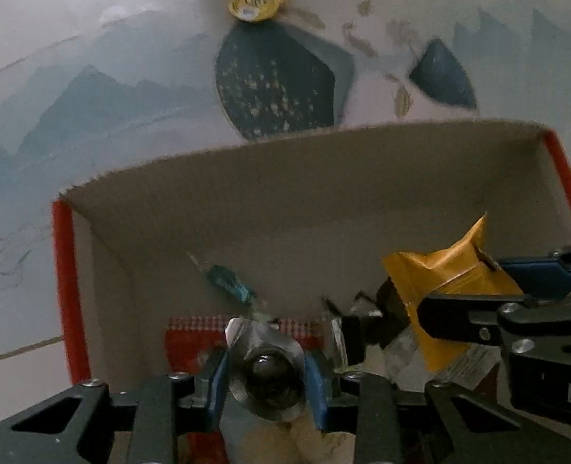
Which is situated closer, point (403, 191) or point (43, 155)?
point (403, 191)

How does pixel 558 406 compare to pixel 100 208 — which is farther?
pixel 100 208

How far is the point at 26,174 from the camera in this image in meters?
0.276

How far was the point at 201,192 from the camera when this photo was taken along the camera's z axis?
7.74 inches

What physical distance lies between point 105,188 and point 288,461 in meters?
0.166

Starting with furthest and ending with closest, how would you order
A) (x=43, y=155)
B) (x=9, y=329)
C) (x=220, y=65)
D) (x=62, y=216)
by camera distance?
(x=220, y=65) → (x=43, y=155) → (x=9, y=329) → (x=62, y=216)

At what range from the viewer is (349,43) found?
347 mm

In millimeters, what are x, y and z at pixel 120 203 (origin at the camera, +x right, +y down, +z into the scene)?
(-81, -15, 182)

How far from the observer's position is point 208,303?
0.253 metres

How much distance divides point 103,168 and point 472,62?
1.232ft

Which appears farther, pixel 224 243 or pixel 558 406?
pixel 224 243

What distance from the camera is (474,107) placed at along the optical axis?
0.338m

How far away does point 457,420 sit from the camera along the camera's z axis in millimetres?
71

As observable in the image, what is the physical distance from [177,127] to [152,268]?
0.384ft

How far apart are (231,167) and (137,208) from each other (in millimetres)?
55

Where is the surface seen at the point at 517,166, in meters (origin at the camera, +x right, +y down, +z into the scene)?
(0.162, -0.049, 0.239)

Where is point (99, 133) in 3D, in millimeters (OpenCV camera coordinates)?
(-152, -84, 293)

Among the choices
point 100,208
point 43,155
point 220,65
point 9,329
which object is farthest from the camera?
point 220,65

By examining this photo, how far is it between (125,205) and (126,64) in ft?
0.668

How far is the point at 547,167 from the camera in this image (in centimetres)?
20.8

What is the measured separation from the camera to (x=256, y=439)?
0.185m

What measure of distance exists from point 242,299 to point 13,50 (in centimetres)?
37.0

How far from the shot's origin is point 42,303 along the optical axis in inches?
9.63
